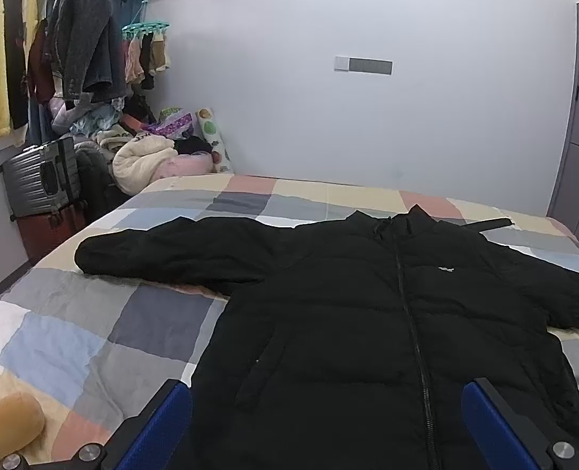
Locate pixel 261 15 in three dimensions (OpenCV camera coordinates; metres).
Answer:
(-0.229, -1.475, 1.809)

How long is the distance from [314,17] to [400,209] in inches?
59.98

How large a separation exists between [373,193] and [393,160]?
98.8cm

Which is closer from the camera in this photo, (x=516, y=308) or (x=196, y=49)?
(x=516, y=308)

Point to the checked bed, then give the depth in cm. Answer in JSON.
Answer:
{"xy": [82, 334], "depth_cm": 50.0}

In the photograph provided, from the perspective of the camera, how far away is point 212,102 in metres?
2.140

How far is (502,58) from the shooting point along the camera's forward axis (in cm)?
150.2

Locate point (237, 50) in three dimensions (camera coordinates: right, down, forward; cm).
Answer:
(-37.8, -126.1, 194.7)

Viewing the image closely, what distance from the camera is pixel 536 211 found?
5.930ft

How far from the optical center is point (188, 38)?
6.484 feet

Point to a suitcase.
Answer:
(46,175)

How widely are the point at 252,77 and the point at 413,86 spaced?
1.029 m

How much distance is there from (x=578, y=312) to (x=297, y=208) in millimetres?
814

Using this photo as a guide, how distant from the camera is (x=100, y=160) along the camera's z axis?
1821 mm

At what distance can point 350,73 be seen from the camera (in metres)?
1.847

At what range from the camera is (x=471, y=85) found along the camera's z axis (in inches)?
65.03

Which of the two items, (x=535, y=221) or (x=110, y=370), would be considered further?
(x=535, y=221)

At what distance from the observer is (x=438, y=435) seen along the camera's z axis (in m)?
0.267

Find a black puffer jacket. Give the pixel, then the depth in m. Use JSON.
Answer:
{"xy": [359, 341], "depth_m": 0.418}

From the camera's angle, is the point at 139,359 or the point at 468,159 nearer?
the point at 139,359
